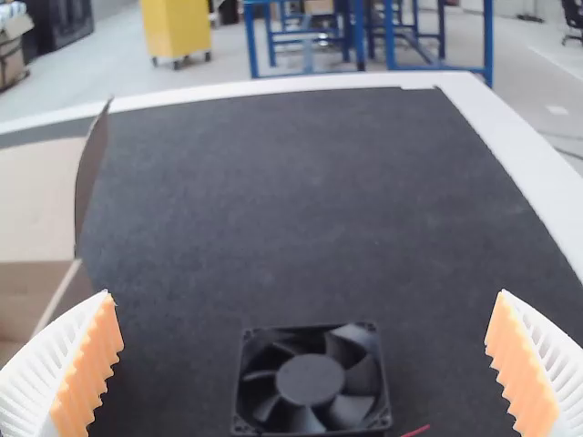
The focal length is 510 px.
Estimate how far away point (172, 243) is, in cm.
50.5
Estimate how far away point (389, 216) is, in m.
0.518
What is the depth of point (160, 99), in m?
1.021
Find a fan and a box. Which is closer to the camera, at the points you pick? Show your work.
Fan: pixel (313, 381), depth ≈ 29.6 cm
Box: pixel (35, 228), depth ≈ 34.4 cm
Compare the depths: 29.6 < 34.4
Closer: fan
